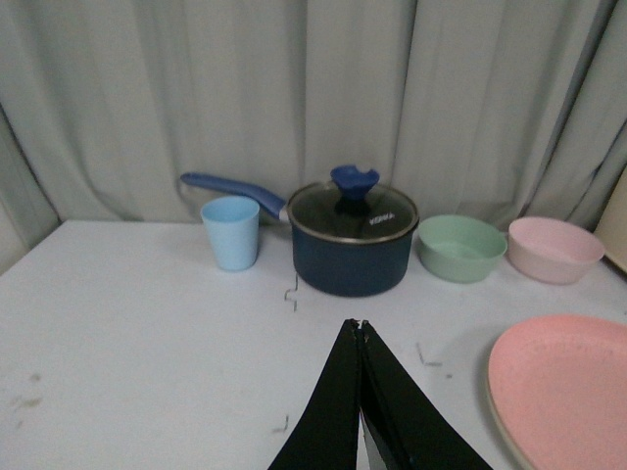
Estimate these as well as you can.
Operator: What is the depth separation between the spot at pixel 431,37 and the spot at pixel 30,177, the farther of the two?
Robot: 12.7 centimetres.
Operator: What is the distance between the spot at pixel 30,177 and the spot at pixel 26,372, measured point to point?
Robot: 31.4 centimetres.
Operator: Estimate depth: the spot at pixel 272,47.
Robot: 46.8 centimetres.
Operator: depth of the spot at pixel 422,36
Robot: 44.5 centimetres.
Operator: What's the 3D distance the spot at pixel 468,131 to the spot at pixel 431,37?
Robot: 13.4 centimetres.
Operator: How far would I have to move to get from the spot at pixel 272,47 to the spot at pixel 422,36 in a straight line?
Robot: 17.6 centimetres.
